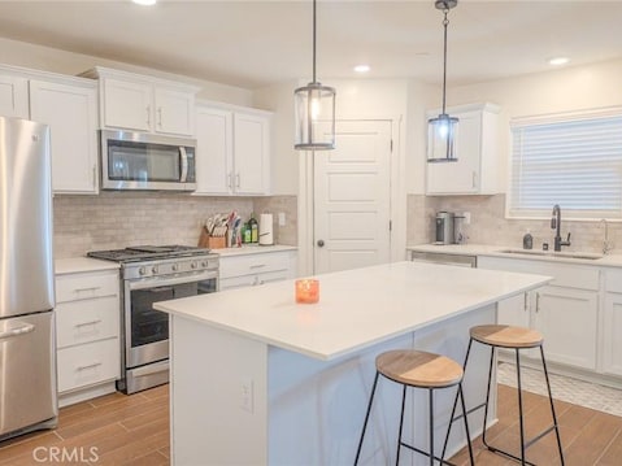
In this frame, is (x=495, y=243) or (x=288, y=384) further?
(x=495, y=243)

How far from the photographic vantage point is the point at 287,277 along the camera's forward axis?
4621mm

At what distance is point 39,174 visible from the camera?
2.79 m

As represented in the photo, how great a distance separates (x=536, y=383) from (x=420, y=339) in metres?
1.84

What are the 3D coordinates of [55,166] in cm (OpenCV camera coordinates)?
(-174, -45, 333)

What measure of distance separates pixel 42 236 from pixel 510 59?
3602 millimetres

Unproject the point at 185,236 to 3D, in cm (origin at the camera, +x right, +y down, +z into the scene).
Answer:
(-115, 4, 449)

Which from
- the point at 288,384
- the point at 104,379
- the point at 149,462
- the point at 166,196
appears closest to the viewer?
the point at 288,384

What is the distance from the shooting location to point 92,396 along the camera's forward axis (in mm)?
3363

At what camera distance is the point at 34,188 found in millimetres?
2766

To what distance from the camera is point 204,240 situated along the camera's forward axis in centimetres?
458

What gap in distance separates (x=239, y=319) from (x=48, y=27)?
2557 mm

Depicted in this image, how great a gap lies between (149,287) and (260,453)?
203cm

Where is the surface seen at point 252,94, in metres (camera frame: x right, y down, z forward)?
(-0.60, -1.42, 5.06)

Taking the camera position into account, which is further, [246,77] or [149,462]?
[246,77]

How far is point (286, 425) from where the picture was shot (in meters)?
1.80

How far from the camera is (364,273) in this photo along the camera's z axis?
9.88 ft

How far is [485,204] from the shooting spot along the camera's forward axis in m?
4.78

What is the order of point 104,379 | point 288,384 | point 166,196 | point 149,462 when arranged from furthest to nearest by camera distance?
point 166,196 → point 104,379 → point 149,462 → point 288,384

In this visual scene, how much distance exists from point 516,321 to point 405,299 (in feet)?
7.09

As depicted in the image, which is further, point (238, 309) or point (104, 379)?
point (104, 379)

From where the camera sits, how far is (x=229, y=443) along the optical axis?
1890 mm

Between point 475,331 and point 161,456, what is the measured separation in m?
1.78
